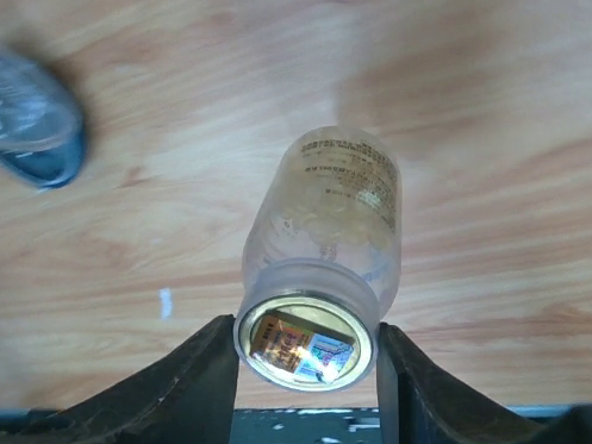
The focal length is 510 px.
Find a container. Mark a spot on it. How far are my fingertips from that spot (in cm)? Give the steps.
Where the fingertips would meet: at (306, 329), depth ≈ 14.9 cm
Container: at (319, 261), depth ≈ 13.8 cm
Forward = object depth - fingertip depth = 13.8 - 14.9 = -1.1 cm
Right of the fingertips ≈ 0.4 cm
Down from the fingertips ≈ -2.0 cm
Total distance = √(forward² + right² + down²) = √((-1.1)² + 0.4² + (-2.0)²) = 2.3 cm
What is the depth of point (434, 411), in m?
0.080
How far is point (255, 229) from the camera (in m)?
0.160
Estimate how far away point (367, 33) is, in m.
0.210
